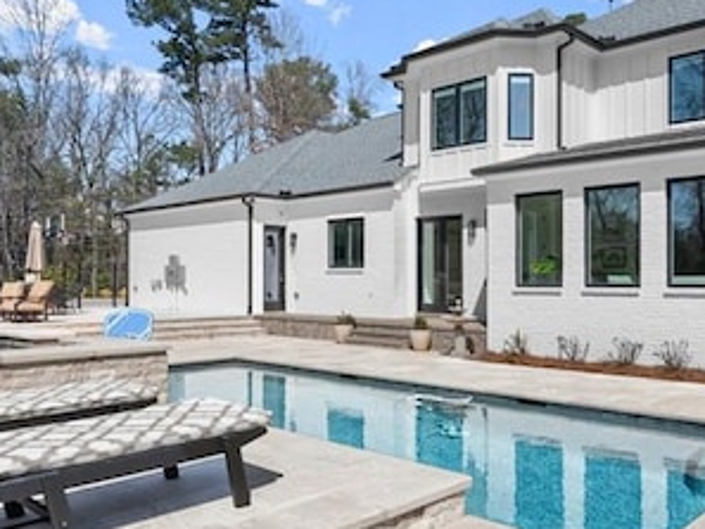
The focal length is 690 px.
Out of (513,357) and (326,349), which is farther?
(326,349)

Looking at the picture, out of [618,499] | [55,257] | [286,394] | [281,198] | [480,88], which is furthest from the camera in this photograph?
[55,257]

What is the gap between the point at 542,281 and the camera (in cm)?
1294

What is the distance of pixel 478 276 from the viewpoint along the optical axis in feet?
50.7

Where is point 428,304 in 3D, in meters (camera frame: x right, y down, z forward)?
(1.92, 1.00, 16.90)

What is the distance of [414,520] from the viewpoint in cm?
367

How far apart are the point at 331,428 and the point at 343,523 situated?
5.76 meters

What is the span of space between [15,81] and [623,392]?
31.6 m

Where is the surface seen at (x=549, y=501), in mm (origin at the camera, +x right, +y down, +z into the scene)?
(1791, 2141, 6109)

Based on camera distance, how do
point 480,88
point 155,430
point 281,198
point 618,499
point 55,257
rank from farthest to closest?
1. point 55,257
2. point 281,198
3. point 480,88
4. point 618,499
5. point 155,430

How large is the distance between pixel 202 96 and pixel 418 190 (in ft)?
66.8

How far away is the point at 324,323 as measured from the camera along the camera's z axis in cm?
1729

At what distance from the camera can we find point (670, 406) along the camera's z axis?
27.3 ft

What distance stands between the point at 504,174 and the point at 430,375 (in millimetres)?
4564

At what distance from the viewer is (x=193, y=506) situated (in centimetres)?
376

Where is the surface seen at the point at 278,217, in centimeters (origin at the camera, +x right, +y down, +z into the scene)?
(-207, -138, 2009)

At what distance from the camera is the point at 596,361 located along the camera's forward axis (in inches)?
470

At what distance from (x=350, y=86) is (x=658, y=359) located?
1056 inches

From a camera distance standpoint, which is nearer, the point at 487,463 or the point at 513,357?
the point at 487,463

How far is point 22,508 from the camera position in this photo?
373 cm

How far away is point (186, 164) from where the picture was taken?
34.3 metres

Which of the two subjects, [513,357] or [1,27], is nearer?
[513,357]

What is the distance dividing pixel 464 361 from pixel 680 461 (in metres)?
6.36
